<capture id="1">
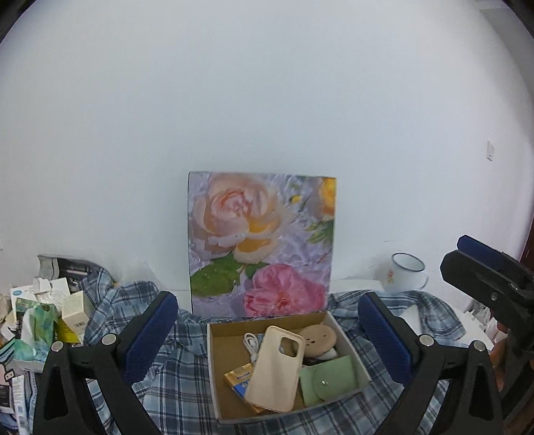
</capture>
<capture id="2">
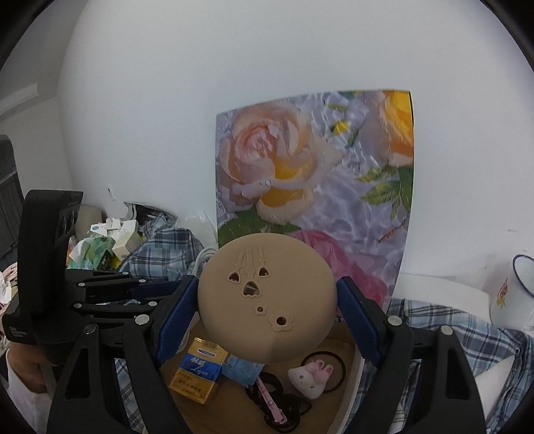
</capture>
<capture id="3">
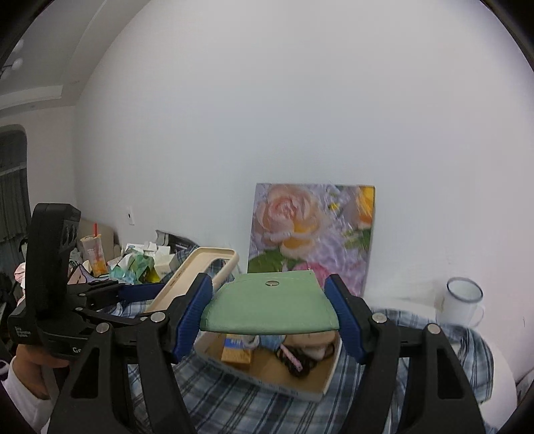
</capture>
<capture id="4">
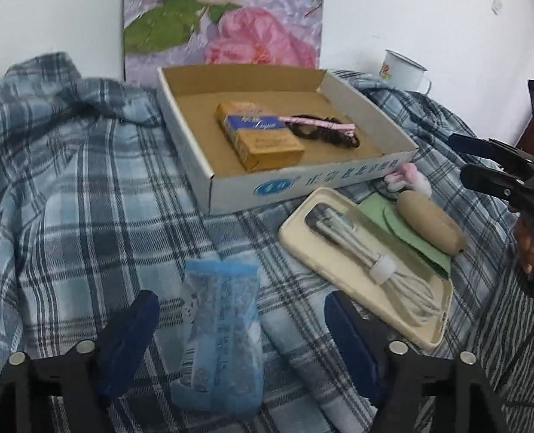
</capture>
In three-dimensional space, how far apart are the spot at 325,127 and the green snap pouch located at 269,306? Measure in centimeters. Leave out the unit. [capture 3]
45.5
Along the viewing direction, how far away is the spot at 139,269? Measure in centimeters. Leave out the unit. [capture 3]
51.2
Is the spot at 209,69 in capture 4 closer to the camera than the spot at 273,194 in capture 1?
Yes.
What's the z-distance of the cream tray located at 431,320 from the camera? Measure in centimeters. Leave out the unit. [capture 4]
15.8
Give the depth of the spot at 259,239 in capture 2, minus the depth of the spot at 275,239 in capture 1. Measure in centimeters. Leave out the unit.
-29.9
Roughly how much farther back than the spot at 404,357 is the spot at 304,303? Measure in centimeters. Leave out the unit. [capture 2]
5.2
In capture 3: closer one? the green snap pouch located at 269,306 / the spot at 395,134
green snap pouch located at 269,306
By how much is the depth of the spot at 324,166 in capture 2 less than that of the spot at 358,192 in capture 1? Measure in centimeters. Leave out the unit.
28.6
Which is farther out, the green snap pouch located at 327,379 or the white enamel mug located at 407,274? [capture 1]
white enamel mug
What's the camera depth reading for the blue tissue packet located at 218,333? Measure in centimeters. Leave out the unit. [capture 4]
10.2
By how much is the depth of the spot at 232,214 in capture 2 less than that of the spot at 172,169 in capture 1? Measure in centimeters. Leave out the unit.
8.4
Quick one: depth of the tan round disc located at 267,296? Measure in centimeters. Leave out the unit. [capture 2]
10.2
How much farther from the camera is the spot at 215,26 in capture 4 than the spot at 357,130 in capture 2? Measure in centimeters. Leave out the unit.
8.4
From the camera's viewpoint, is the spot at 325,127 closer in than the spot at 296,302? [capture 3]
No.
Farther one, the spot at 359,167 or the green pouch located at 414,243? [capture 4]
spot at 359,167
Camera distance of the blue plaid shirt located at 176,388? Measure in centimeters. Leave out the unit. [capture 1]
23.9
